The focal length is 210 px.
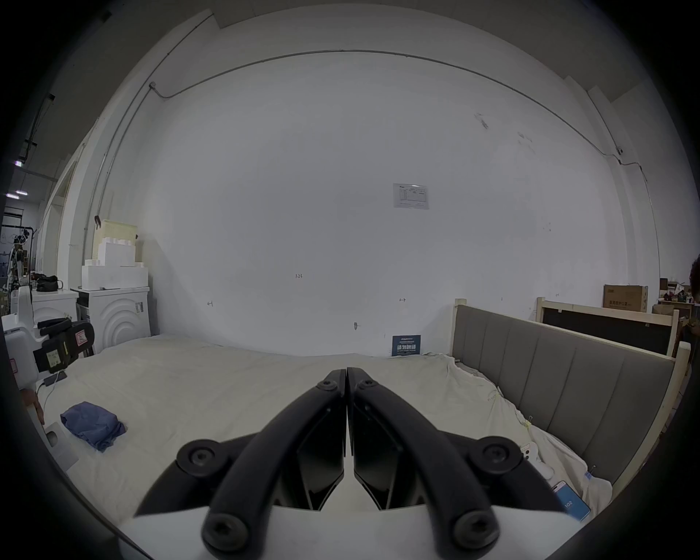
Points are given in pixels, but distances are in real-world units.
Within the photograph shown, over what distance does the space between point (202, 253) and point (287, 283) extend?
693 millimetres

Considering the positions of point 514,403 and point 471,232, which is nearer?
point 514,403

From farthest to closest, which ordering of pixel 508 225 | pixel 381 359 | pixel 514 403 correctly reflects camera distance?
pixel 508 225 > pixel 381 359 > pixel 514 403

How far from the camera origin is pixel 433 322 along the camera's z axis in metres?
1.19

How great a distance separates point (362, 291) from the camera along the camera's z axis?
1.19 metres

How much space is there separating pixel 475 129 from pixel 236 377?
2.28 metres

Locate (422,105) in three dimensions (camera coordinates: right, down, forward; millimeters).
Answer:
(571, -1381, 1184)

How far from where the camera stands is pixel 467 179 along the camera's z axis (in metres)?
1.19

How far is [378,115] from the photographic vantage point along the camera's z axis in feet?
3.89

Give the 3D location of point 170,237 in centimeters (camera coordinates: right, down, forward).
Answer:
(-141.5, -34.2, 120.6)

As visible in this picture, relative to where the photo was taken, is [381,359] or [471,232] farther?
[471,232]

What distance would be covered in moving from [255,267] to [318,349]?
63.5 cm

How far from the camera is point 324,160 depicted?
46.88 inches

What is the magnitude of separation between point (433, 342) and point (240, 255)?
134.0 centimetres

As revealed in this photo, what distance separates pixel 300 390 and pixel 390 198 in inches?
44.55

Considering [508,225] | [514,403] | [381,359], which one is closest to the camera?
[514,403]

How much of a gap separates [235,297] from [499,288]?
1763 millimetres

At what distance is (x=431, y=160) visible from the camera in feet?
3.90

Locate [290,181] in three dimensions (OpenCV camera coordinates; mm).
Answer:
(-381, -631, 1193)

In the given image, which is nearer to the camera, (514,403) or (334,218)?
(514,403)

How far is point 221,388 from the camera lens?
0.64 meters

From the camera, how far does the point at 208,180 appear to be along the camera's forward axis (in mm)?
1199

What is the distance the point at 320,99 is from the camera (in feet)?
3.90
